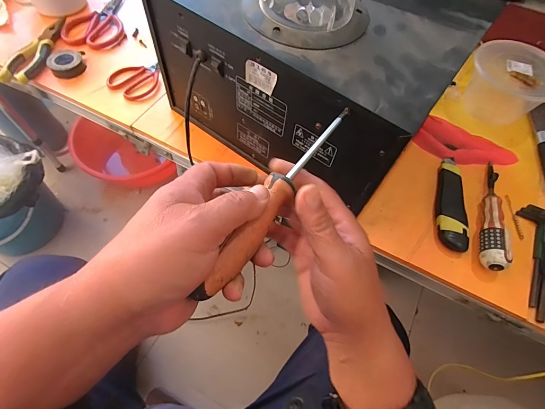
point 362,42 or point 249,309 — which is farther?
point 249,309

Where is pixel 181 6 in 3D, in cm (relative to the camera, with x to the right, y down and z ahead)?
(-9.5, -20.8, 32.6)

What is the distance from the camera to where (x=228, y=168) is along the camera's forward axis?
0.835 ft

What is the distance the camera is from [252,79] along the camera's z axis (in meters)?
0.34

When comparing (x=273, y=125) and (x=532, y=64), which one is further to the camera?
(x=532, y=64)

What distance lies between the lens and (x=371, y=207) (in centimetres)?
44.6

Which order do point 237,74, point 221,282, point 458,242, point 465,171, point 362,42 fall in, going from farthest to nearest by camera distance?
point 465,171
point 458,242
point 237,74
point 362,42
point 221,282

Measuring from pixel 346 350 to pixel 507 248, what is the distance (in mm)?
280

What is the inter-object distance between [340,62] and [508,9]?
49.4cm

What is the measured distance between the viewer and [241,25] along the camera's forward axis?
0.31 m

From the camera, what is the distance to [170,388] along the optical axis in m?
0.75

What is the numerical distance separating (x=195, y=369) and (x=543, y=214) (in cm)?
78.7

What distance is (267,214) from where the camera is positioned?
228 mm

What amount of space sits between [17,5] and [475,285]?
921 millimetres

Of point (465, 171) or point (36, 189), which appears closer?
point (465, 171)

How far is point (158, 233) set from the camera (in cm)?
17.4

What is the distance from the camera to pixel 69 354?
16.7 centimetres

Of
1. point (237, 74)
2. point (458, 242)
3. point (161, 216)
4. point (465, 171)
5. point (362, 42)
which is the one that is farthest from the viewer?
point (465, 171)

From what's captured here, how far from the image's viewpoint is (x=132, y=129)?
486mm

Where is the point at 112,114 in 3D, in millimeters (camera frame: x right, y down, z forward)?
(-257, -145, 499)

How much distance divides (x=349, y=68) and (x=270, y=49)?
0.259 ft

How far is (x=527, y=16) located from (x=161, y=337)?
1050 mm

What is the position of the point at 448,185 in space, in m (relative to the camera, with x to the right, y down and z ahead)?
(0.259, -0.029, 0.458)
